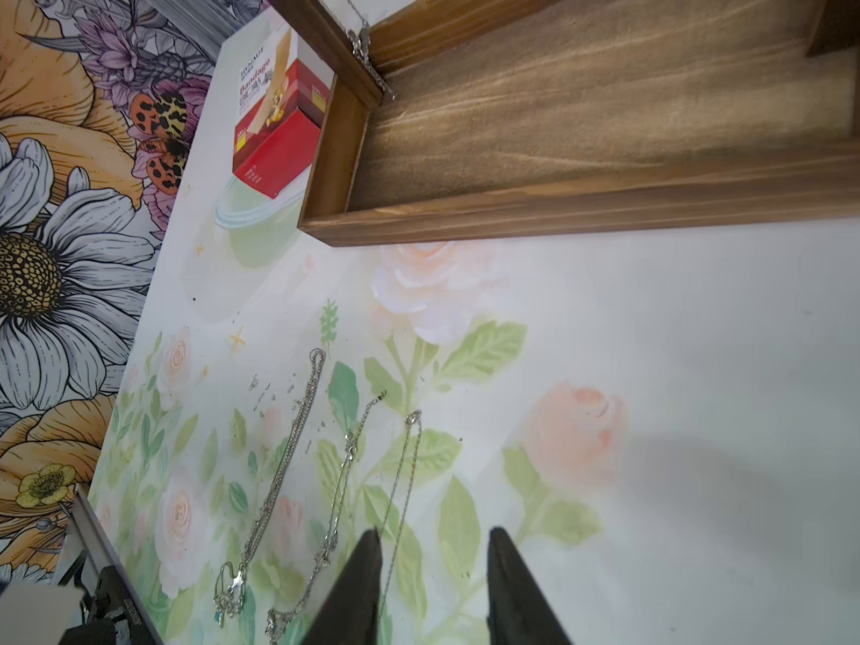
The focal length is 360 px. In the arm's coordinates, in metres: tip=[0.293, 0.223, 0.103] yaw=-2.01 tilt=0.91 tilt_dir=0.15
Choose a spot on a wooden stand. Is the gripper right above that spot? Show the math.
Wooden stand: at (572, 115)
Where the gripper would land: (553, 495)
Error right in the image ≈ 0.025 m
Error up in the image ≈ 0.189 m
Image right, in the arm's axes = (cos(yaw), sin(yaw)) = (cos(-2.01), sin(-2.01)) = (-0.425, -0.905)
Image up, in the arm's axes = (-sin(yaw), cos(yaw)) = (0.905, -0.425)
Move = error right * image right + error up * image up = 0.025 * (-0.425, -0.905) + 0.189 * (0.905, -0.425) = (0.160, -0.103) m
Goal = tip + move = (0.293, 0.223) + (0.160, -0.103) = (0.453, 0.120) m
Length of the move = sqrt(0.160^2 + (-0.103)^2) = 0.190 m
Lined up (within 0.02 m)? 0.190 >= 0.02, so no
